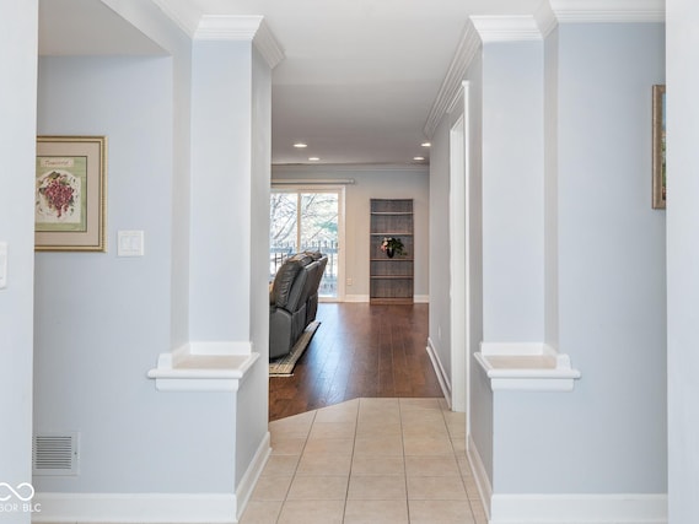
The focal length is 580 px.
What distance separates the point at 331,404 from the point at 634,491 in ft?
7.27

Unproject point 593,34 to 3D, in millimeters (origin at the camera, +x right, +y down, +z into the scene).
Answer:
(1037, -964, 2436)

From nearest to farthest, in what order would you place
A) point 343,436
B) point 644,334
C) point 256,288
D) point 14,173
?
point 14,173, point 644,334, point 256,288, point 343,436

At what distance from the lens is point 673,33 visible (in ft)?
4.27

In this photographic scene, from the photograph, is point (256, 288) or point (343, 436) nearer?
point (256, 288)

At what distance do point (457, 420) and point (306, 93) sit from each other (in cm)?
255

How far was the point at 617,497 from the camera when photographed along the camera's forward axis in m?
2.41

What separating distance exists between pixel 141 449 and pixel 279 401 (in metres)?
1.81

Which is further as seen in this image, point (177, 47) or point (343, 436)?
point (343, 436)

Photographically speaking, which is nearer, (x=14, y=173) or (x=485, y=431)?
(x=14, y=173)

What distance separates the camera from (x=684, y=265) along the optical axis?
4.09 feet

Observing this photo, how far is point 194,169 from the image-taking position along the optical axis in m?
2.75

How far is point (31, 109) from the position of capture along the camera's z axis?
1441 mm

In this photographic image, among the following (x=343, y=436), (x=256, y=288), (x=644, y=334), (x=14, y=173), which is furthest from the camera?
(x=343, y=436)

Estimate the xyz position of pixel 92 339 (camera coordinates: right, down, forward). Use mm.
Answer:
(-1108, 334, 2543)

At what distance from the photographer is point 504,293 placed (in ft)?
8.84

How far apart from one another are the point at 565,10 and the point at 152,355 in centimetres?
227

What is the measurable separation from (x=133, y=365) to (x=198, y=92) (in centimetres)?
127

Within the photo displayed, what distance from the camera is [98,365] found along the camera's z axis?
2.54 m

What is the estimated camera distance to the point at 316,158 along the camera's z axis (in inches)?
342

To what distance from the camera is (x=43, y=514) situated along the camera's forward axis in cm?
250

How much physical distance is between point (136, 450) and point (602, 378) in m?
2.01

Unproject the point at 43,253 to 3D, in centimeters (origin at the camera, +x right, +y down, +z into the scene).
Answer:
(-132, -4, 254)
